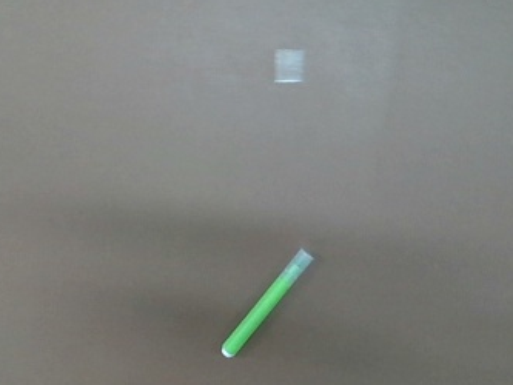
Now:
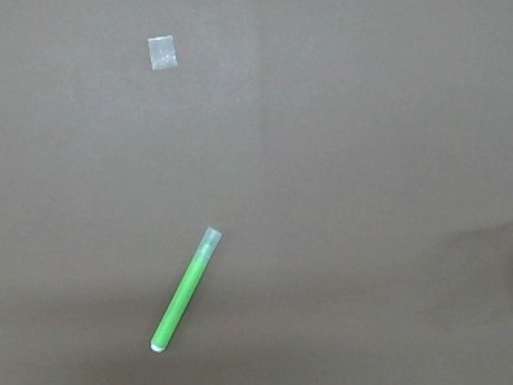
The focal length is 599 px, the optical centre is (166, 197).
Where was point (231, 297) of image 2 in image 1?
[309, 321]
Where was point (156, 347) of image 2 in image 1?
[225, 352]
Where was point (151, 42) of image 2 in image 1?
[280, 53]
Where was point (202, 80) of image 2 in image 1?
[324, 102]
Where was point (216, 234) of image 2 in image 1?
[307, 258]
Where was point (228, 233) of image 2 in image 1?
[320, 258]
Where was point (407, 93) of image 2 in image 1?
out of view
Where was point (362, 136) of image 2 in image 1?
[482, 188]
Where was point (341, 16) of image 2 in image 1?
[488, 59]
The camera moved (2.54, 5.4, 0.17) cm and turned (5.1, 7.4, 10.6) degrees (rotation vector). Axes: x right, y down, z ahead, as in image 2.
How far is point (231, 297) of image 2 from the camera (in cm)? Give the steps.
In image 1: (309, 321)
Lens distortion: small
With the camera's turn undone = (309, 321) rotated by (-5.1, -7.4, -10.6) degrees = (257, 352)
Disparity in y = 352 - 297 = 55 px
Pixels from centre = 352 - 197 = 155 px
Depth = (focal length × move down - pixels from centre × move ahead) / disparity = (599 × 5.4 - 155 × 0.17) / 55 = (3234.6 - 26.35) / 55 = 3208.25 / 55 = 58.3 cm
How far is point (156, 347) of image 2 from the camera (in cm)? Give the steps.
In image 1: (225, 352)
Lens distortion: small
With the camera's turn undone = (225, 352) rotated by (-5.1, -7.4, -10.6) degrees = (181, 402)
Disparity in y = 402 - 347 = 55 px
Pixels from centre = 402 - 197 = 205 px
Depth = (focal length × move down - pixels from centre × move ahead) / disparity = (599 × 5.4 - 205 × 0.17) / 55 = (3234.6 - 34.85) / 55 = 3199.75 / 55 = 58.2 cm
